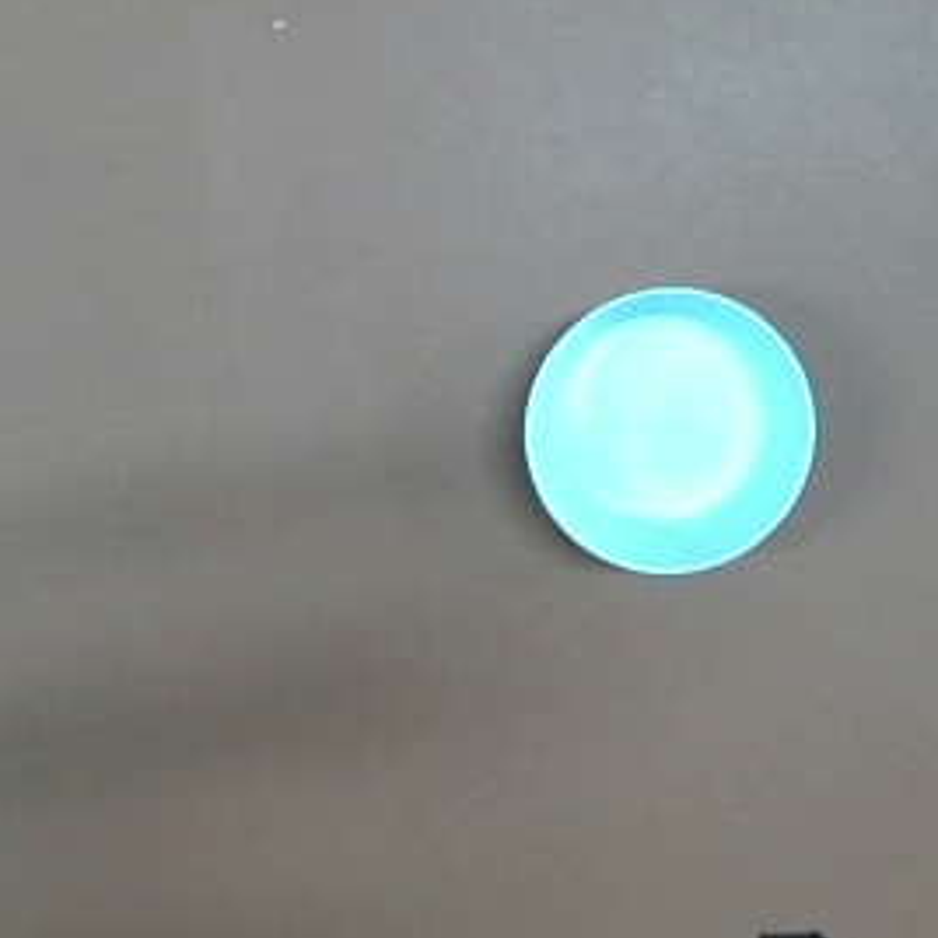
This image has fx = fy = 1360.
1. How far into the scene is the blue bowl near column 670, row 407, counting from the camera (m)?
Close to 0.591 metres.
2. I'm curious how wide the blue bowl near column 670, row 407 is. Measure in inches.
4.8 inches or so.
